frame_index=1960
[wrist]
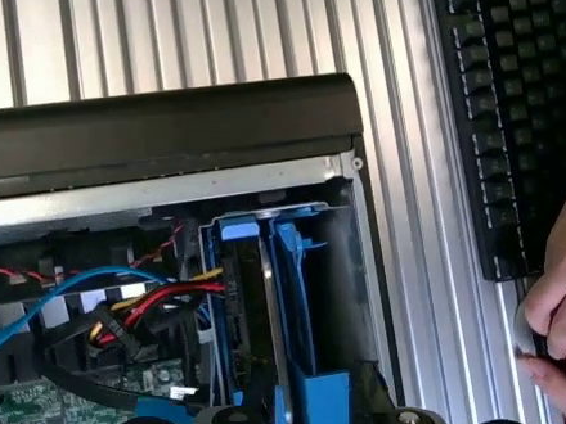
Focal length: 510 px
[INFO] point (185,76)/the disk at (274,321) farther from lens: point (185,76)
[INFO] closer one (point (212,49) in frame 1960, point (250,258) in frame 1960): point (250,258) in frame 1960
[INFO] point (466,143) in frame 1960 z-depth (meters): 0.396
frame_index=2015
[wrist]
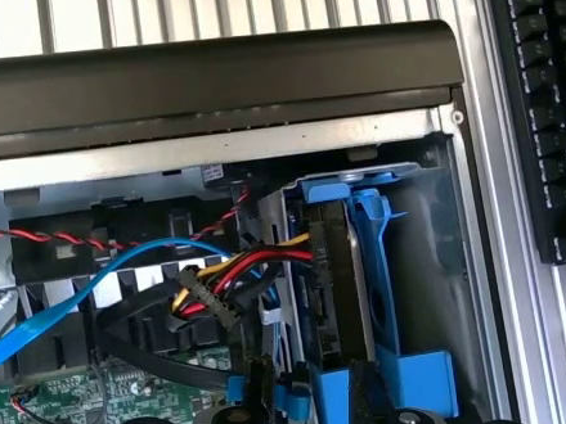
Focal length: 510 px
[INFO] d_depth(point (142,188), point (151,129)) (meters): 0.043
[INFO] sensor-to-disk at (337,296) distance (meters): 0.199
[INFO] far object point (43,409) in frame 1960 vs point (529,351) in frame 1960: point (529,351) in frame 1960
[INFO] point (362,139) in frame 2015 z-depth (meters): 0.186
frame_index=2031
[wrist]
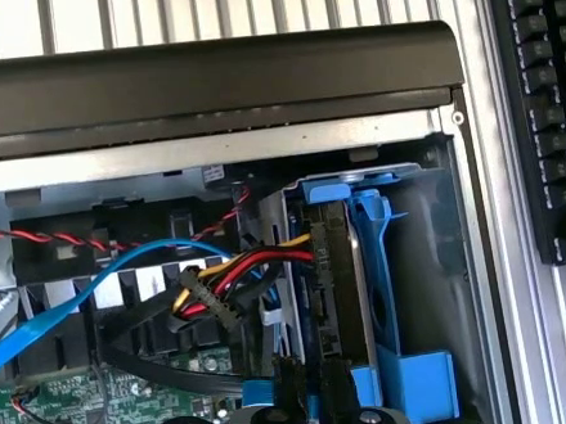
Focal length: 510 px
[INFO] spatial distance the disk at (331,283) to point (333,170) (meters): 0.045
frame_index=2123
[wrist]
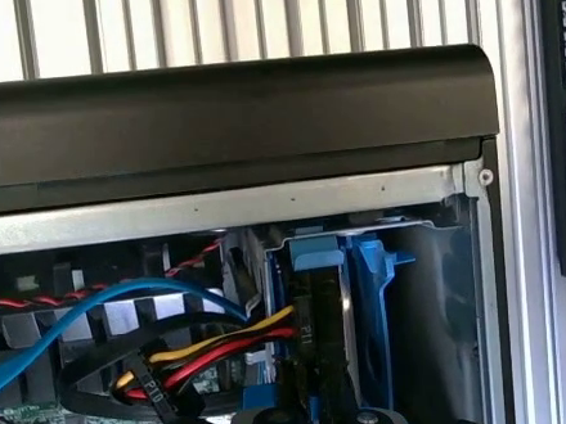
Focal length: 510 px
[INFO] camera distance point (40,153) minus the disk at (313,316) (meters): -0.030
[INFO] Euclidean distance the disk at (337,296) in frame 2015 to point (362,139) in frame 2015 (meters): 0.061
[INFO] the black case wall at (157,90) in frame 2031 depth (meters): 0.174
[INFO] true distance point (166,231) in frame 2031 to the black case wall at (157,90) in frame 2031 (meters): 0.082
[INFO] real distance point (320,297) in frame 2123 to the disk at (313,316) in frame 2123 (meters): 0.008
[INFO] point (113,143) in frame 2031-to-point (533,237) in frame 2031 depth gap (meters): 0.215
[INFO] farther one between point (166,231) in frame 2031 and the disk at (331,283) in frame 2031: point (166,231) in frame 2031
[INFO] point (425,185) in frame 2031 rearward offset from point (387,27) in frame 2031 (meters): 0.035
